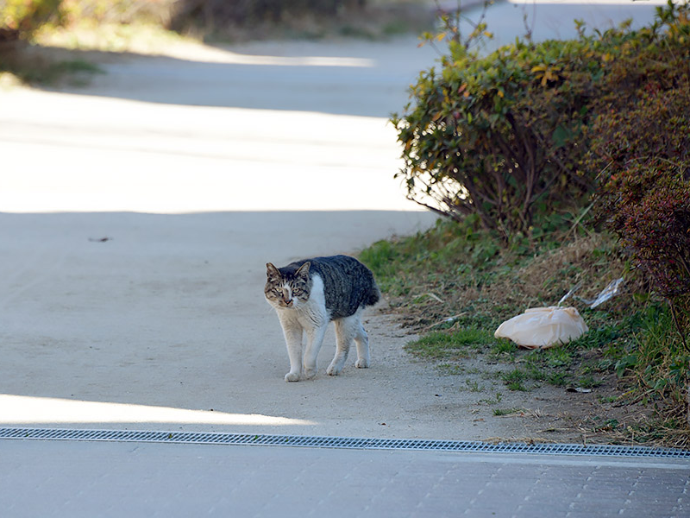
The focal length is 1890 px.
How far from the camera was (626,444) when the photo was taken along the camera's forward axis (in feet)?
33.1

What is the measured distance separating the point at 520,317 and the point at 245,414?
3.49 m

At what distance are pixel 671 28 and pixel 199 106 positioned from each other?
2391 centimetres

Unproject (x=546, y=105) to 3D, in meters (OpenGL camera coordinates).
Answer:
(1.74, 1.32, -16.34)

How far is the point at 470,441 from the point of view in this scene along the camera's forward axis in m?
10.2

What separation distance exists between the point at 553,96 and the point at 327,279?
408 cm

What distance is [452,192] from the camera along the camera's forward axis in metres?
18.8

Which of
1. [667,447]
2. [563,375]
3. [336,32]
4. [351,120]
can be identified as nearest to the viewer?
[667,447]

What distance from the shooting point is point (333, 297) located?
13023 millimetres

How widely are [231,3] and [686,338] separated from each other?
60.8 metres

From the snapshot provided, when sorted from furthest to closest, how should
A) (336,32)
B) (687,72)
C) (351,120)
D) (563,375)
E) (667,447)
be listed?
1. (336,32)
2. (351,120)
3. (687,72)
4. (563,375)
5. (667,447)

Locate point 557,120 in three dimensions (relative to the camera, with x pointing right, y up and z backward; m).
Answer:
(1.87, 1.22, -16.64)

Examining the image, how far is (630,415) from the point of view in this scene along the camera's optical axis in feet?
35.8

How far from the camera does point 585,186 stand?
17309 mm

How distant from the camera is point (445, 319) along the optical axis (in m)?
15.2

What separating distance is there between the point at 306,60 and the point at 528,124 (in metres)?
43.5

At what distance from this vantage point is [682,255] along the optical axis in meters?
10.4

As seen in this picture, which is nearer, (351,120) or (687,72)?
(687,72)

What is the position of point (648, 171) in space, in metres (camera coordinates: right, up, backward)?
(1.77, 0.51, -11.07)

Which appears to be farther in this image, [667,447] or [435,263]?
[435,263]

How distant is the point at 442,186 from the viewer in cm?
1866

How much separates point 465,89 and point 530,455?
7.72 m

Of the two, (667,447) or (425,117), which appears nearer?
(667,447)
